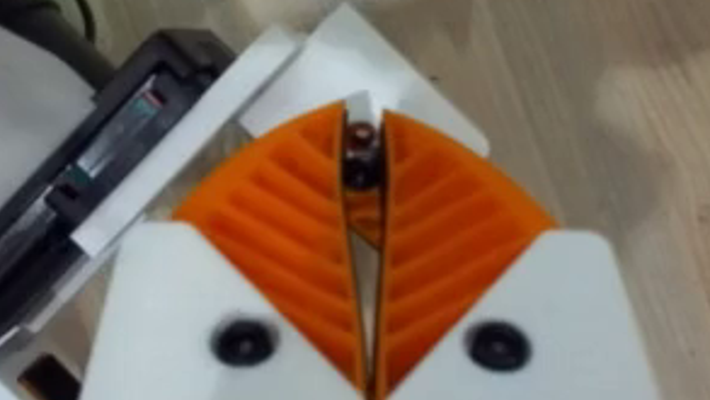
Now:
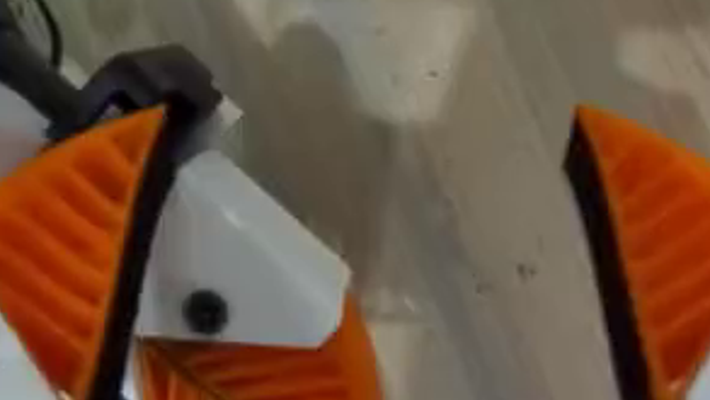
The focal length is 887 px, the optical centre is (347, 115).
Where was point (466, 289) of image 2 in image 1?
hidden
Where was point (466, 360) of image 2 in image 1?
hidden
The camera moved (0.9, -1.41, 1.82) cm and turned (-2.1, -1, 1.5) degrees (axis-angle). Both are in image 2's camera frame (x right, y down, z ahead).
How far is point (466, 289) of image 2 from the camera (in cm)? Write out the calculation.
Same point in image 1: hidden, so can't triangulate
Estimated depth: about 38.0 cm
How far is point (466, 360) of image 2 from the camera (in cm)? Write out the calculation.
Same point in image 1: hidden, so can't triangulate
Estimated depth: about 38.5 cm
